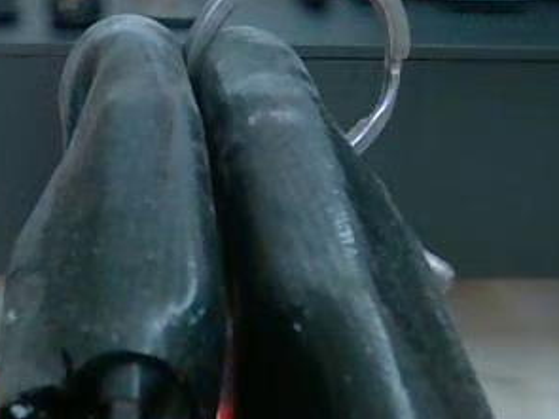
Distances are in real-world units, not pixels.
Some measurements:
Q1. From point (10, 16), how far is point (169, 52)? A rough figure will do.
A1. 86 cm

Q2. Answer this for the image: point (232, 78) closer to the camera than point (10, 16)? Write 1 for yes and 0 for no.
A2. 1

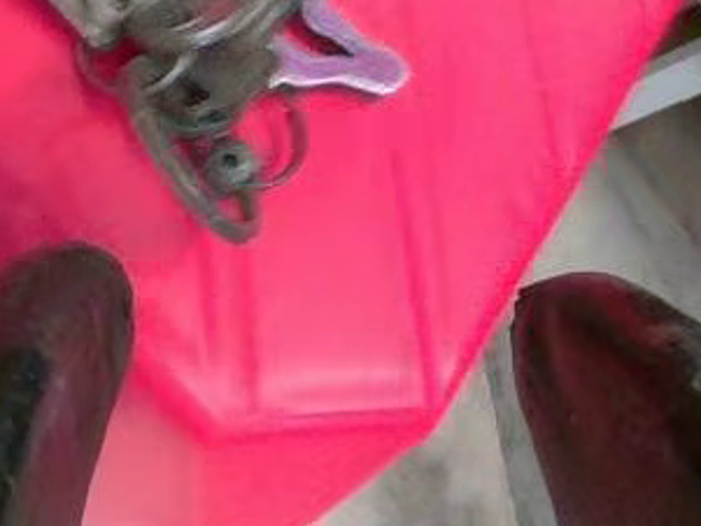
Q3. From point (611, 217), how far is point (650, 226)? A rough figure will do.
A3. 7 cm

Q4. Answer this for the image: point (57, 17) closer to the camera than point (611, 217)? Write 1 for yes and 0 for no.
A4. 1

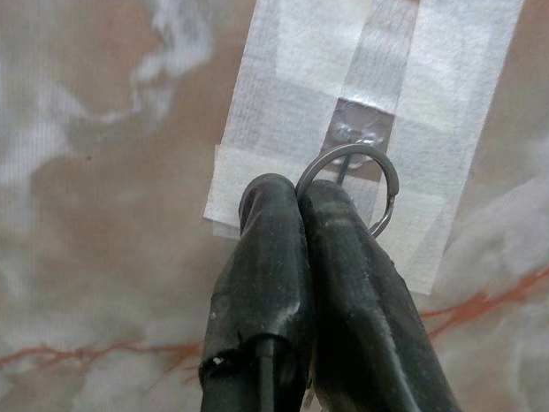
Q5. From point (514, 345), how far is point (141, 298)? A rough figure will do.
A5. 17 cm

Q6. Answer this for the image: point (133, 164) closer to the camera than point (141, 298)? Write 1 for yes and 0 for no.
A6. 1

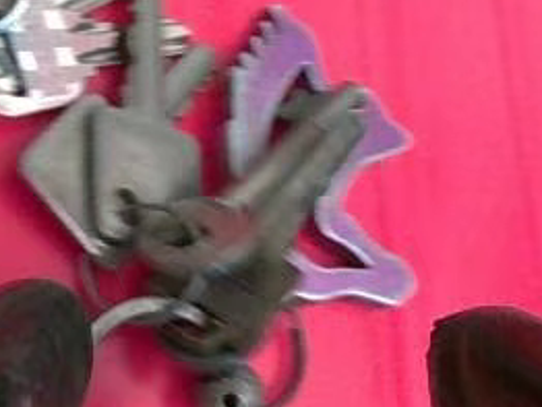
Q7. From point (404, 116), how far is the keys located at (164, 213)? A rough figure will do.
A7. 8 cm

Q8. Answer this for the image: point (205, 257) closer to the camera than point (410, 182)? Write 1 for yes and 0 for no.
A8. 1

